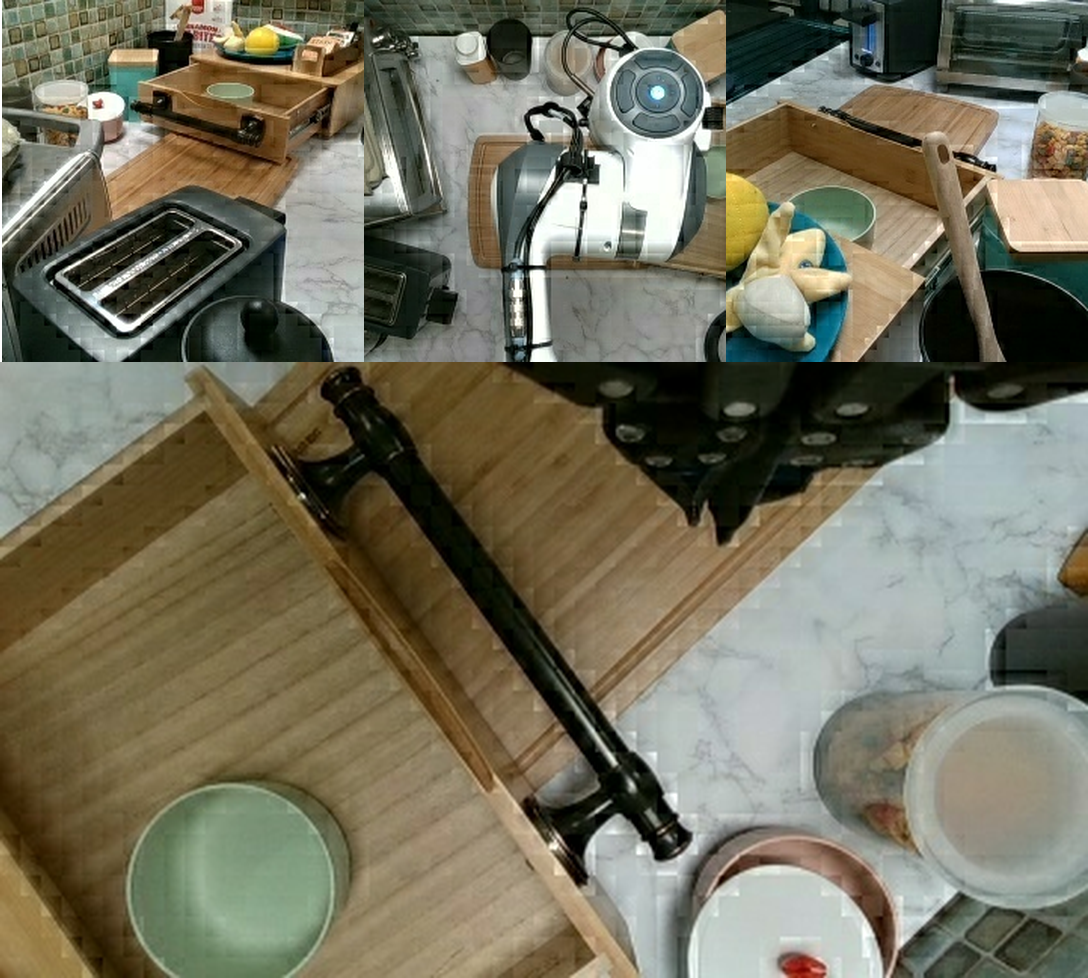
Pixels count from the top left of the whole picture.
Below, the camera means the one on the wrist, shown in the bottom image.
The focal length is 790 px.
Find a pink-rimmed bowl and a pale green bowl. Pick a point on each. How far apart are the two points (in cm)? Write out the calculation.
Pink-rimmed bowl: at (868, 899), depth ≈ 46.7 cm
Pale green bowl: at (236, 884), depth ≈ 46.8 cm
Gap across the image ≈ 37.1 cm
Depth gap = 46.8 - 46.7 = 0.1 cm
Total distance = √(gap across the image² + depth gap²) = √(37.1² + 0.1²) = 37.1 cm
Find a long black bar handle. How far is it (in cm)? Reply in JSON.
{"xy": [501, 620], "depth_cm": 41.7}
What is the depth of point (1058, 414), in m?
0.512
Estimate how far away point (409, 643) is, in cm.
41.0
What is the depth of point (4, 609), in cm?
43.3
